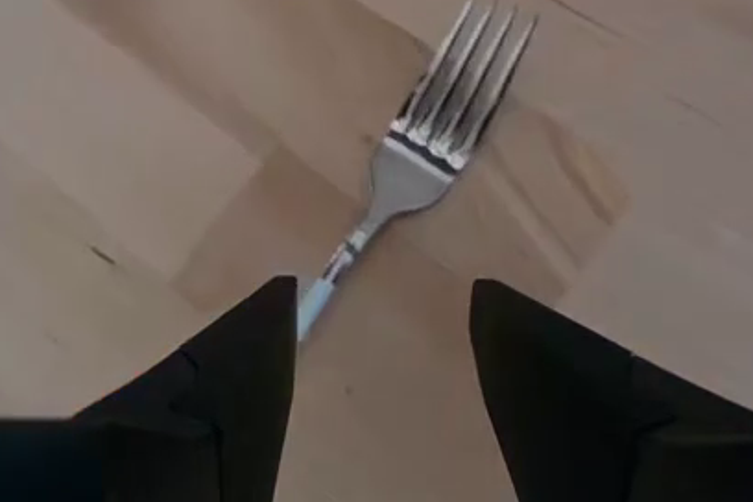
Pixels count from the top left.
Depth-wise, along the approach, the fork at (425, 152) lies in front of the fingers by 48 millimeters.
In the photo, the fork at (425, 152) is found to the right of the gripper.
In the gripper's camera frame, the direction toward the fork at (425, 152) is up.
